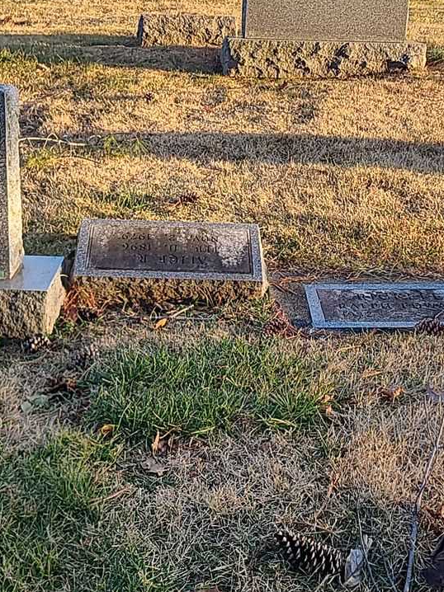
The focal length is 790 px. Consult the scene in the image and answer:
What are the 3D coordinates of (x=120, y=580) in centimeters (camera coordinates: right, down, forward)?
(-28, 78, 219)

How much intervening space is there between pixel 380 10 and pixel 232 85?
1.96 m

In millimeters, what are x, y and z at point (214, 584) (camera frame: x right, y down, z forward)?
(-23, 795, 2226)

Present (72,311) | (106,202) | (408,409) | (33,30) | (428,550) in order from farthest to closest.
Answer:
(33,30) > (106,202) > (72,311) > (408,409) > (428,550)

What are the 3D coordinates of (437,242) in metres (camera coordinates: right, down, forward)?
(1.29, -0.32, 4.77)

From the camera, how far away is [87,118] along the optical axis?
715cm

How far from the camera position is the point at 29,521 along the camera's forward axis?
93.4 inches

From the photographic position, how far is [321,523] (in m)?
2.45

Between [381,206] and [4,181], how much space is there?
9.13 ft

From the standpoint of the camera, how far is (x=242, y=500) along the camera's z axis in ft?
8.31

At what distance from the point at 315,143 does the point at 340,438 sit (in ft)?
13.9

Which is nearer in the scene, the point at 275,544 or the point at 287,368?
the point at 275,544

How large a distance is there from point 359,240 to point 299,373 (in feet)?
5.92

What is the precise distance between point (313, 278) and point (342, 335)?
0.73m

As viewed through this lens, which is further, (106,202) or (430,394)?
(106,202)

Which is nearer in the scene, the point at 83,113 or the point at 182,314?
the point at 182,314

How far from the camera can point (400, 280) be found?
438 centimetres

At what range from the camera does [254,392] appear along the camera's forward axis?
3052 mm

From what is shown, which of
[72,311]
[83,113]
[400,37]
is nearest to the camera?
[72,311]

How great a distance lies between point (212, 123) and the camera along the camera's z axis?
7.17 metres

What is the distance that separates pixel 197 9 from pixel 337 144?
25.3ft

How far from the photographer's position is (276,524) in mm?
2449

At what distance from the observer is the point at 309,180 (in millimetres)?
5748
